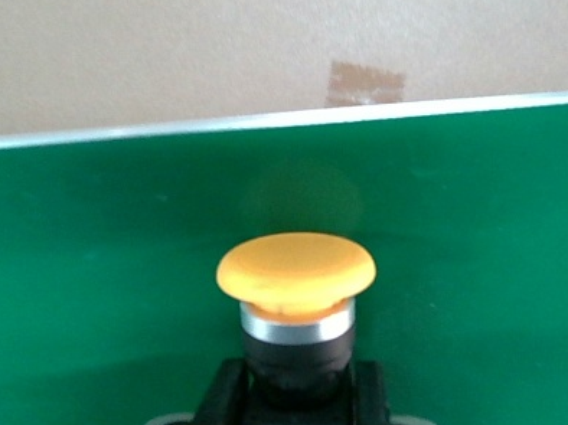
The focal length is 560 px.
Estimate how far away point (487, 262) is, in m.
0.159
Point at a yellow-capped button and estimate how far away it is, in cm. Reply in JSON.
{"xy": [290, 275], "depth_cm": 13.3}
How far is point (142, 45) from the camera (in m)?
0.213
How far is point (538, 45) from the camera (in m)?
0.217
